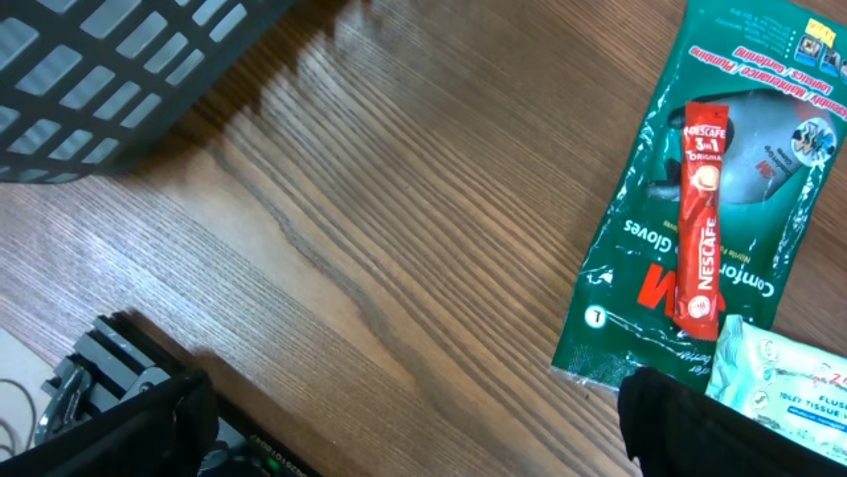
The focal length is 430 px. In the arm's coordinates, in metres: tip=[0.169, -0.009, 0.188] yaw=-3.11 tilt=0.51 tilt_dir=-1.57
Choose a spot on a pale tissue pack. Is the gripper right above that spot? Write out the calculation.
Pale tissue pack: at (777, 379)
Where the gripper would land: (418, 303)
Error right in the picture ≈ 0.225 m
Error up in the picture ≈ -0.043 m
Picture right, in the arm's axes = (cos(yaw), sin(yaw)) = (cos(-3.11), sin(-3.11)) = (-1.000, -0.032)
Picture up, in the arm's axes = (-sin(yaw), cos(yaw)) = (0.032, -1.000)
Move = error right · picture right + error up · picture up = 0.225 · (-1.000, -0.032) + (-0.043) · (0.032, -1.000) = (-0.226, 0.036) m
New position = tip + move = (0.169, -0.009) + (-0.226, 0.036) = (-0.057, 0.027) m
Length of the move = √((-0.226)² + 0.036²) = 0.229 m
Lined up (within 0.02 m)? 0.229 ≥ 0.02, so no
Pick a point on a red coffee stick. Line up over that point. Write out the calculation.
Red coffee stick: at (707, 117)
Where the gripper would land: (418, 303)
Error right in the picture ≈ 0.191 m
Error up in the picture ≈ 0.126 m
Picture right, in the arm's axes = (cos(yaw), sin(yaw)) = (cos(-3.11), sin(-3.11)) = (-1.000, -0.032)
Picture up, in the arm's axes = (-sin(yaw), cos(yaw)) = (0.032, -1.000)
Move = error right · picture right + error up · picture up = 0.191 · (-1.000, -0.032) + 0.126 · (0.032, -1.000) = (-0.187, -0.132) m
New position = tip + move = (0.169, -0.009) + (-0.187, -0.132) = (-0.018, -0.141) m
Length of the move = √((-0.187)² + (-0.132)²) = 0.229 m
Already lined up (within 0.02 m)? 0.229 ≥ 0.02, so no
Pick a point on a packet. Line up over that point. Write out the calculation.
Packet: at (757, 60)
Where the gripper would land: (418, 303)
Error right in the picture ≈ 0.227 m
Error up in the picture ≈ 0.166 m
Picture right, in the arm's axes = (cos(yaw), sin(yaw)) = (cos(-3.11), sin(-3.11)) = (-1.000, -0.032)
Picture up, in the arm's axes = (-sin(yaw), cos(yaw)) = (0.032, -1.000)
Move = error right · picture right + error up · picture up = 0.227 · (-1.000, -0.032) + 0.166 · (0.032, -1.000) = (-0.222, -0.173) m
New position = tip + move = (0.169, -0.009) + (-0.222, -0.173) = (-0.053, -0.182) m
Length of the move = √((-0.222)² + (-0.173)²) = 0.281 m
Already lined up (within 0.02 m)? 0.281 ≥ 0.02, so no
